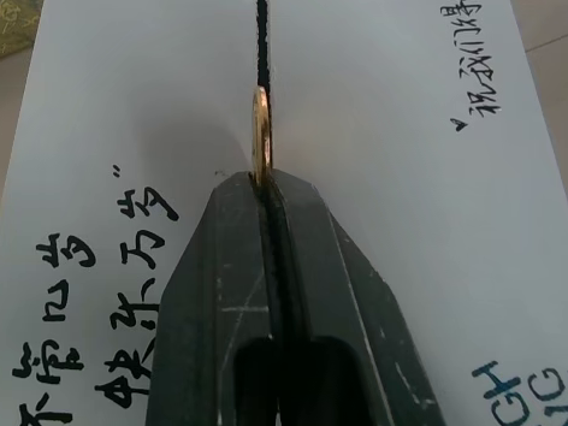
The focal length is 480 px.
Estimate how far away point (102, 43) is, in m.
0.122
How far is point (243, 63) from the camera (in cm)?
11.6
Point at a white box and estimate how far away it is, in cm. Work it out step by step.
Position in the image: (360, 230)
Opposite edges: (12, 160), (554, 160)
Size in the image = 554 - 12 = 542 px
Physical size ≈ 12.0 cm
Depth = focal length × physical size / size in the image = 480 × 12.0 / 542 = 10.6 cm
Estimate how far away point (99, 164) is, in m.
0.108
